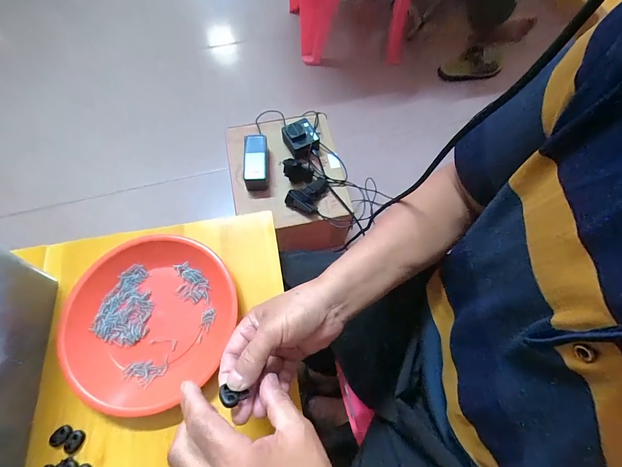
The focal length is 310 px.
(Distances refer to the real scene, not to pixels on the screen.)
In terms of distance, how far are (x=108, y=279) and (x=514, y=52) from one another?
60.34 inches

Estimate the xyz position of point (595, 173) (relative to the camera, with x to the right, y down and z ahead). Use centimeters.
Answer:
(18.1, -3.8, 19.6)

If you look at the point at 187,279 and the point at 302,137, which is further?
the point at 302,137

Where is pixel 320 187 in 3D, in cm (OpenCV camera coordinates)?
(2.3, -11.1, 73.6)

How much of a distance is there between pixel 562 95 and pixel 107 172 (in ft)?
3.721

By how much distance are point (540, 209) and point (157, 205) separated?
1.154m

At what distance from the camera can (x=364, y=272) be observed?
0.315 m

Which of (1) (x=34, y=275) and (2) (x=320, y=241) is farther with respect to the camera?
(2) (x=320, y=241)

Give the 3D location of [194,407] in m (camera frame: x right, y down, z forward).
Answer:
(-0.087, 0.129, 0.229)

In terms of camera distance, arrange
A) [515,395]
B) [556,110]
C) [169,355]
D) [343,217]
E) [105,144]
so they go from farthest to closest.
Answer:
[105,144] → [343,217] → [169,355] → [515,395] → [556,110]

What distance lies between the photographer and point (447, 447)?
36.9cm

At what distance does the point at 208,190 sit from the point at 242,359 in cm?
96.0

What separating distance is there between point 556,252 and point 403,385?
27.3 cm

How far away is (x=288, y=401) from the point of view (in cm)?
25.8

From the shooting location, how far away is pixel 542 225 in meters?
0.227

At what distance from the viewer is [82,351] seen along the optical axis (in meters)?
0.351

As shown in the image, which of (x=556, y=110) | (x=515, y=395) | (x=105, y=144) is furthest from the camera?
(x=105, y=144)

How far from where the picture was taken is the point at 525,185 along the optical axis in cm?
24.9

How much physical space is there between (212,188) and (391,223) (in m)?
0.911

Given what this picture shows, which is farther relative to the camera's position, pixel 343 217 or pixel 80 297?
pixel 343 217

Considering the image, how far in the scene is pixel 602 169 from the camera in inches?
7.59

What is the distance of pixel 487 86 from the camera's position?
1.214m

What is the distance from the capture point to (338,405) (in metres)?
0.696
